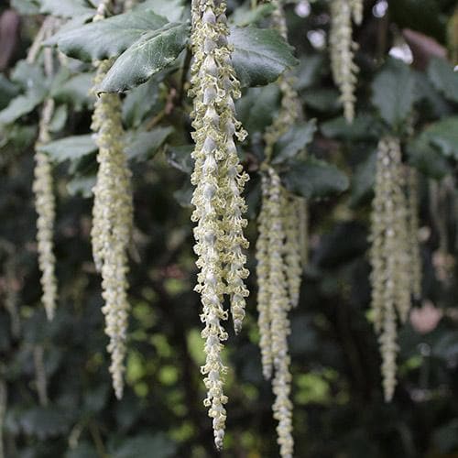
<question>Give me a length estimate for the hanging flower tassel at (113,223).
a. 9.2 cm
b. 17.0 cm</question>
<answer>b.</answer>
<question>What's the hanging flower tassel at (113,223)'s width?</question>
<answer>2.0 cm</answer>
